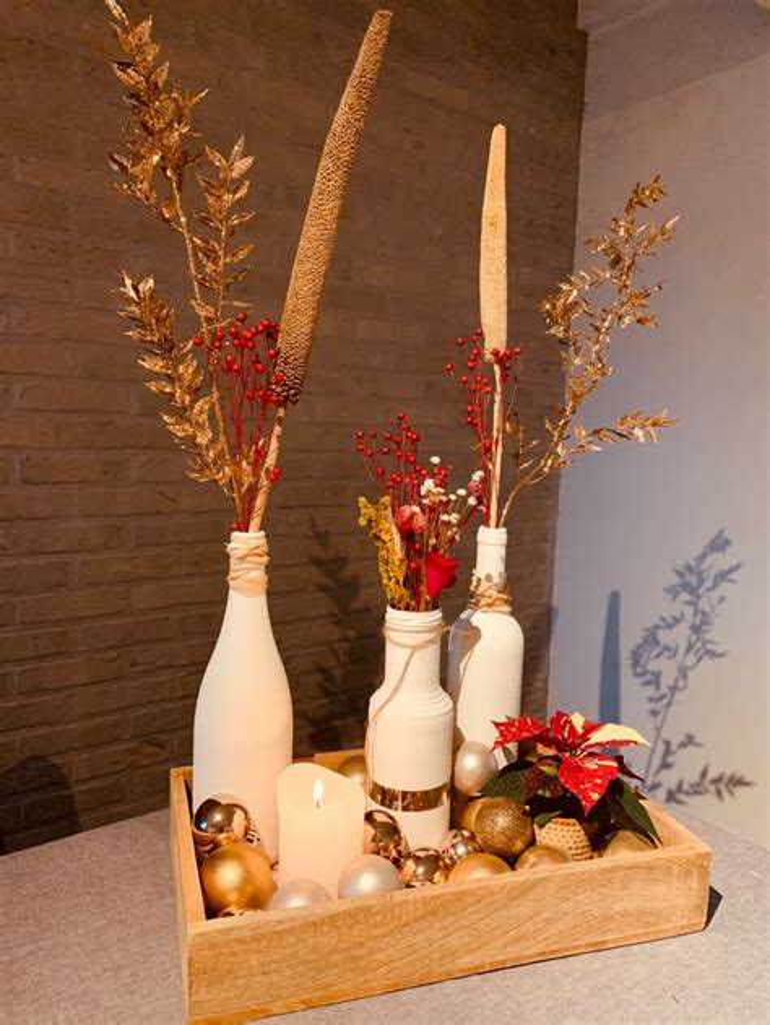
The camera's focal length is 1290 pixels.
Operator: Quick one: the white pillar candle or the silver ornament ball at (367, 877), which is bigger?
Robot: white pillar candle
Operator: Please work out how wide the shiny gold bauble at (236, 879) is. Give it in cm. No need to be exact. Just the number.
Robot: 5
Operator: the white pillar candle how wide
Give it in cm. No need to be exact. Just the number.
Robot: 7
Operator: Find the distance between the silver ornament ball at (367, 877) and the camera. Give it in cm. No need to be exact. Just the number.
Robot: 100
